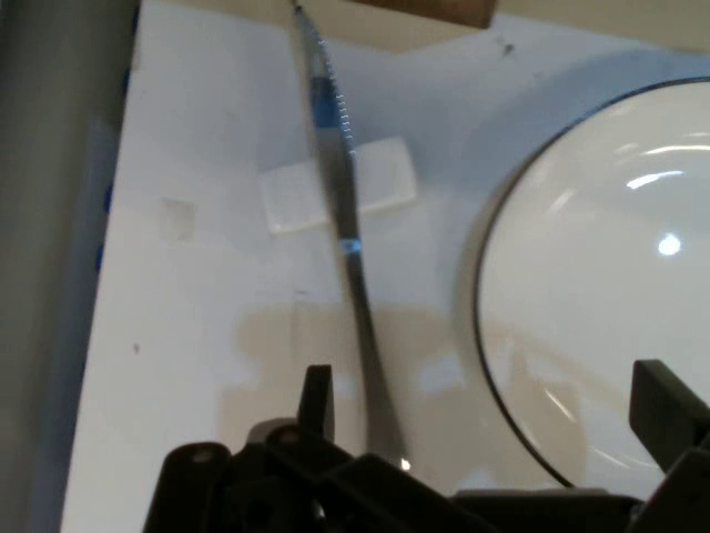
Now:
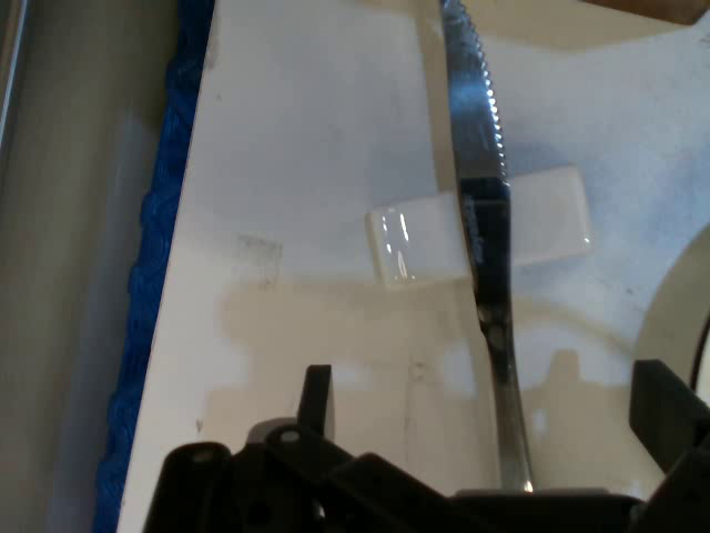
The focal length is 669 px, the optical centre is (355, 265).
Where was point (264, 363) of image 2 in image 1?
[184, 297]
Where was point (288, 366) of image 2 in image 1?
[203, 299]
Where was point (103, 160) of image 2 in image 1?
[73, 159]
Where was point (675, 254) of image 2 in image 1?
[479, 200]
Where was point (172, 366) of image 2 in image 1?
[114, 304]
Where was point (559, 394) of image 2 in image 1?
[401, 308]
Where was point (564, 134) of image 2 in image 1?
[399, 114]
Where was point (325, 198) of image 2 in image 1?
[226, 168]
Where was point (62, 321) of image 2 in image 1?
[41, 303]
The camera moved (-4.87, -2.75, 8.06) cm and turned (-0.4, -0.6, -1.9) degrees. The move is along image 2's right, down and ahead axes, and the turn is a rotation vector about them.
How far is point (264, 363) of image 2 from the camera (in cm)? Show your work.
Match in image 1: (184, 297)
Lens distortion: small
Without the rotation = (184, 297) rotated by (0.4, 0.6, 1.9) degrees = (191, 287)
Disparity in y = 287 - 363 = -76 px
Pixels from centre = 287 - 265 = 22 px
Depth = (focal length * move down - pixels from centre * move ahead) / disparity = (669 * (-2.75) - 22 * 8.06) / (-76) = (-1839.75 - 177.32) / (-76) = -2017.07 / (-76) = 26.5 cm
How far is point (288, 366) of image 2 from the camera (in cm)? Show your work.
Match in image 1: (203, 299)
Lens distortion: small
Without the rotation = (203, 299) rotated by (0.4, 0.6, 1.9) degrees = (209, 289)
Disparity in x = 209 - 288 = -79 px
Pixels from centre = 209 - 355 = -146 px
Depth = (focal length * move right - pixels from centre * move ahead) / disparity = (669 * (-4.87) - (-146) * 8.06) / (-79) = (-3258.03 - (-1176.76)) / (-79) = -2081.27 / (-79) = 26.3 cm
